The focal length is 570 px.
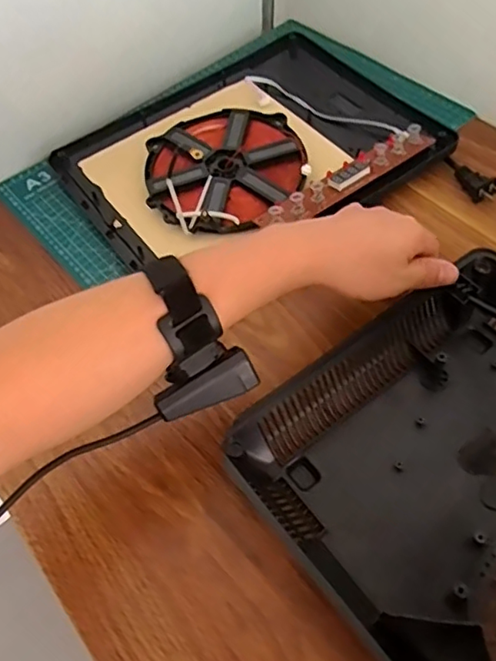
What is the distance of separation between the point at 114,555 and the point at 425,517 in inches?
8.58

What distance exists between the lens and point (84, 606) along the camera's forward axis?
387 millimetres

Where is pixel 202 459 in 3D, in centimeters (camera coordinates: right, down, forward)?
(-3.5, 9.9, 43.8)

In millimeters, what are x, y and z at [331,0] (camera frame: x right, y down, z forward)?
(105, -417, 737)

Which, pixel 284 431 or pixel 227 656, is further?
pixel 284 431

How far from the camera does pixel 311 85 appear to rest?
678mm

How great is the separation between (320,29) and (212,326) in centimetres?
59.2

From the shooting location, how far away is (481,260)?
46.1 cm

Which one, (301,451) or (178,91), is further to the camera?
(178,91)

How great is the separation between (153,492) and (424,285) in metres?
0.257

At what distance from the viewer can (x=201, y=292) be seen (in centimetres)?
35.0

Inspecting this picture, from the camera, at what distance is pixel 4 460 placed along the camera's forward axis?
32.0cm

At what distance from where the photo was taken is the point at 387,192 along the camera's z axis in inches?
22.11

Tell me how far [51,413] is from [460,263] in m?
0.325

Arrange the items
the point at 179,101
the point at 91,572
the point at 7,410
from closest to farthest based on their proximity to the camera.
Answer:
the point at 7,410 < the point at 91,572 < the point at 179,101

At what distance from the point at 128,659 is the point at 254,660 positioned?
0.269 feet

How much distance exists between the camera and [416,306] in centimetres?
43.9

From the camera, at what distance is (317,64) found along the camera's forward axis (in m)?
0.707

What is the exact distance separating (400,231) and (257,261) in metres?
0.115

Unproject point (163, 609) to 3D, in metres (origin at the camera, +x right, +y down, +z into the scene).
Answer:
(-0.057, 0.187, 0.379)

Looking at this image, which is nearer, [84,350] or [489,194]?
[84,350]

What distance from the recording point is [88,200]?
60.5cm

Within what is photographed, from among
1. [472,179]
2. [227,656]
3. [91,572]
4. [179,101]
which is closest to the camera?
[227,656]
